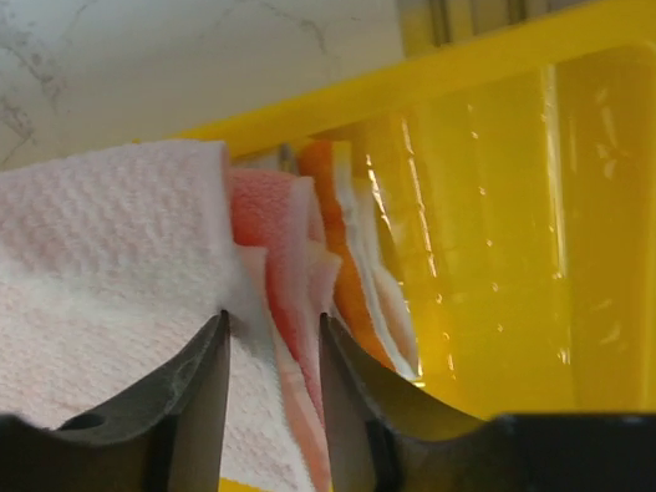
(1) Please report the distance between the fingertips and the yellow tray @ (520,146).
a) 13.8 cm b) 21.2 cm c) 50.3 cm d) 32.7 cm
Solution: a)
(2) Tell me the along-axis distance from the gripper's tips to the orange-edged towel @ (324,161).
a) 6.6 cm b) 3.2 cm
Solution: a)
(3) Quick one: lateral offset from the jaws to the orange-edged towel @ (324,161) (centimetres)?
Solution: Right by 1.9 cm
